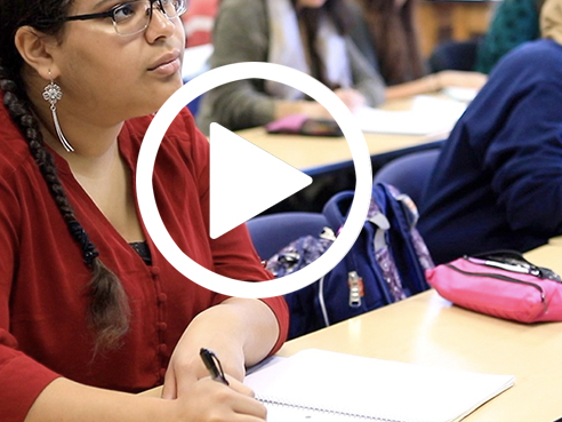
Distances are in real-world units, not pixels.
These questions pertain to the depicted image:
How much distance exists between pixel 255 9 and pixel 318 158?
80cm

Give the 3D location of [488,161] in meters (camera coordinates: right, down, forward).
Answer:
(0.45, -0.11, 2.41)

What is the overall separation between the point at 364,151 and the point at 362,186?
0.14 feet

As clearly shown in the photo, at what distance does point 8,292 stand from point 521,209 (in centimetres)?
135

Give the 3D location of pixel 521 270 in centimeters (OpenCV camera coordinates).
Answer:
(41, 10, 187)

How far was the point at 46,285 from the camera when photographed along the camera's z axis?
4.56ft

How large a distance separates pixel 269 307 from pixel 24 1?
548 mm

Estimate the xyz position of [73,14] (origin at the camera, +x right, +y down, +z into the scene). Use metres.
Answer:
(-0.25, -0.24, 1.31)

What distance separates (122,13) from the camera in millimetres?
1292

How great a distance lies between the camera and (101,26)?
1.30 metres

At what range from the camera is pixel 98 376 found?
4.79ft

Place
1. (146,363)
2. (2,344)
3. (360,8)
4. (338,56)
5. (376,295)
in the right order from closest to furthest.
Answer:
(2,344)
(146,363)
(376,295)
(338,56)
(360,8)

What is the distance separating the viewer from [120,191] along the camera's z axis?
1.51m

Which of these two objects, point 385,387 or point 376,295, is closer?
point 385,387

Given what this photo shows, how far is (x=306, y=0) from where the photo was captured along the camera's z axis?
363 cm

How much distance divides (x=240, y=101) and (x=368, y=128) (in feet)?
1.36

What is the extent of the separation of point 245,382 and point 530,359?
1.49 ft

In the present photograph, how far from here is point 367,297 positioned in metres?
2.02

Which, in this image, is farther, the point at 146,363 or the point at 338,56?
the point at 338,56

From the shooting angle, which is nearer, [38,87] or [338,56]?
[38,87]

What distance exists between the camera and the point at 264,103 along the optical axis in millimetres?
3418

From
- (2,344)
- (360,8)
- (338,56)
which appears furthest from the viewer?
(360,8)

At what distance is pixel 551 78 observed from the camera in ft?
7.86
